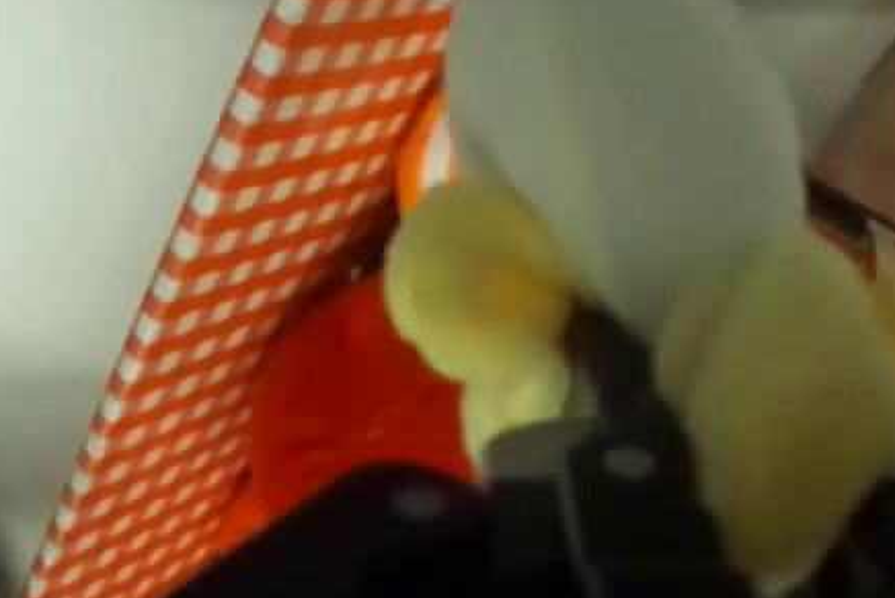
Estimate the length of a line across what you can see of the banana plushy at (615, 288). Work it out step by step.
Real size ≈ 4.1 cm
Endpoints: (463, 383), (801, 173)
Apparent size = √((801 - 463)² + (383 - 173)²) = 398 px
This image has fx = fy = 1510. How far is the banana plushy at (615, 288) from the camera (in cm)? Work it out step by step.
Distance = focal length × real size / apparent size = 1510 × 4.1 / 398 = 15.6 cm
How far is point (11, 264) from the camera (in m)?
0.413
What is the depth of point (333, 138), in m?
0.301
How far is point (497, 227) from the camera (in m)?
0.161
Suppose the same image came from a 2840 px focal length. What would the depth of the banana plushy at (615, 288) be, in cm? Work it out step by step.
Distance = focal length × real size / apparent size = 2840 × 4.1 / 398 = 29.3 cm
